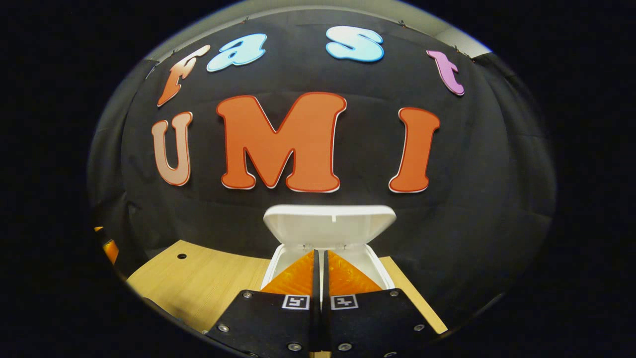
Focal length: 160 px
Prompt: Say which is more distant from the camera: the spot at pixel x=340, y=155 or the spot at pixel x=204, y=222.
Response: The spot at pixel x=204, y=222, I'd say.

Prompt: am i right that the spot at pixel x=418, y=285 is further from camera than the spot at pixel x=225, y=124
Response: yes

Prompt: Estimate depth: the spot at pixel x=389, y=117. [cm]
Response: It's 37.9 cm away.

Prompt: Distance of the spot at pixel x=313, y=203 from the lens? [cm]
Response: It's about 46.8 cm away.

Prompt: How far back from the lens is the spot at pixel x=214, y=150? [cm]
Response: Its depth is about 39.0 cm.

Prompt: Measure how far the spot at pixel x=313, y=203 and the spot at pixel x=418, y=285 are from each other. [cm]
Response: Straight line: 73.2 cm.

